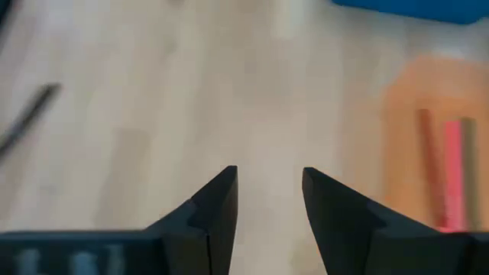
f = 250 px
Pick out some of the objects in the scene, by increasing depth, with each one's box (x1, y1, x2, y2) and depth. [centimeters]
1. pink stick: [444, 121, 466, 231], 31.8 cm
2. red stick: [417, 109, 447, 228], 32.7 cm
3. orange tray: [382, 57, 489, 229], 36.4 cm

